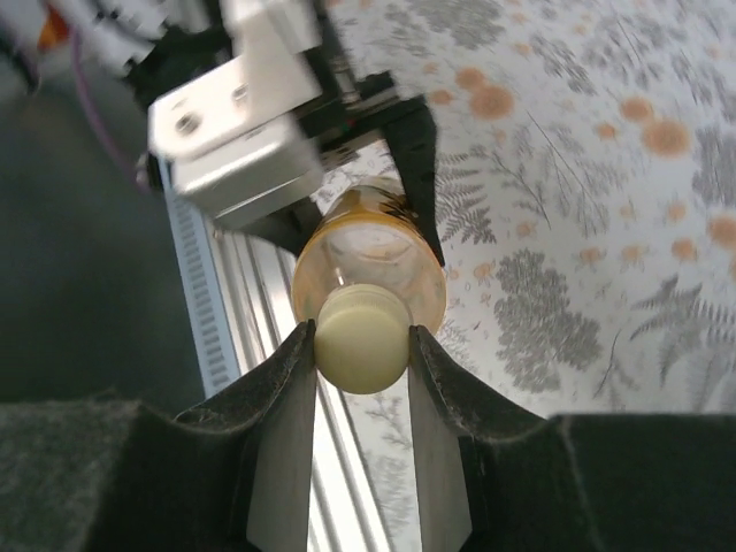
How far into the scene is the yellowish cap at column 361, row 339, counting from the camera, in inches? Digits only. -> 5
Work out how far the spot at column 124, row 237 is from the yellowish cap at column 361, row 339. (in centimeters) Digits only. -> 51
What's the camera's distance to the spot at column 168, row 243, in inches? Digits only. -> 21
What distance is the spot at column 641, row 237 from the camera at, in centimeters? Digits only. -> 41
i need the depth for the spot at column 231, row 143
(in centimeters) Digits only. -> 13
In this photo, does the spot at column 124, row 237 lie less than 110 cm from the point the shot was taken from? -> yep
